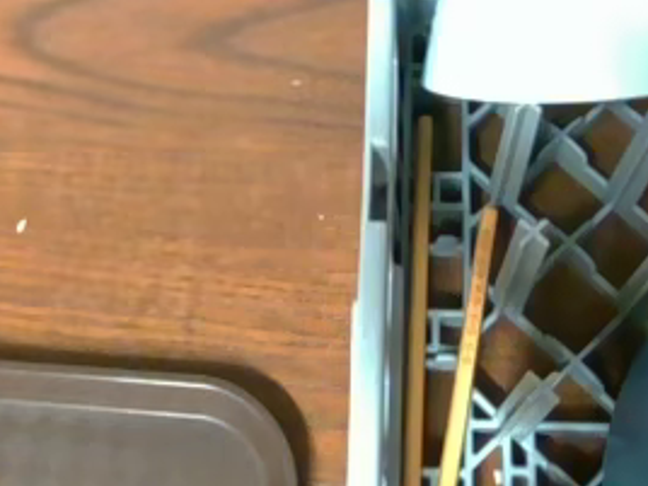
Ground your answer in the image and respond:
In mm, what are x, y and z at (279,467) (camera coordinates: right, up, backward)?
(-18, -94, -327)

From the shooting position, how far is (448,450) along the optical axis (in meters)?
0.31

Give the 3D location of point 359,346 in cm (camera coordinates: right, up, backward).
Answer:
(1.1, -3.2, -24.2)

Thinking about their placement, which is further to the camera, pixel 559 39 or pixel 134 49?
pixel 134 49

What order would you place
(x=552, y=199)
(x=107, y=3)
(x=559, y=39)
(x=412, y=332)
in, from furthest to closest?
(x=107, y=3), (x=552, y=199), (x=412, y=332), (x=559, y=39)

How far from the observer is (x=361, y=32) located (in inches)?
16.35

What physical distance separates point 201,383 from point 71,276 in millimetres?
90

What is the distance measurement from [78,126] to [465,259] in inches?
8.23

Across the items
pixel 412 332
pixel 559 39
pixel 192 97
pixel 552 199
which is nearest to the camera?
pixel 559 39

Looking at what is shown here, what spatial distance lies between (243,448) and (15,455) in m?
0.10

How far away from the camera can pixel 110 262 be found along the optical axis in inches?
14.79

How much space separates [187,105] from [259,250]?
0.299 feet

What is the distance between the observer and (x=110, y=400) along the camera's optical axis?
34.5 cm

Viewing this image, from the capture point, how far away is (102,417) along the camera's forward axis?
0.34 m

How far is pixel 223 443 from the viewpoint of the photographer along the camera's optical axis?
334mm

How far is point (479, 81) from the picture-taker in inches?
11.33

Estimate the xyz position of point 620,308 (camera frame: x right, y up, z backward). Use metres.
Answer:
(0.126, -0.028, -0.328)

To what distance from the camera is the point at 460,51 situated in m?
0.29

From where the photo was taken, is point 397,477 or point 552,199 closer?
point 397,477

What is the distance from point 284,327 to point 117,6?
8.22 inches

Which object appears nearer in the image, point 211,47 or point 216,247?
point 216,247

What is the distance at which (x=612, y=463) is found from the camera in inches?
10.23

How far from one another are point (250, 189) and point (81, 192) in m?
0.08
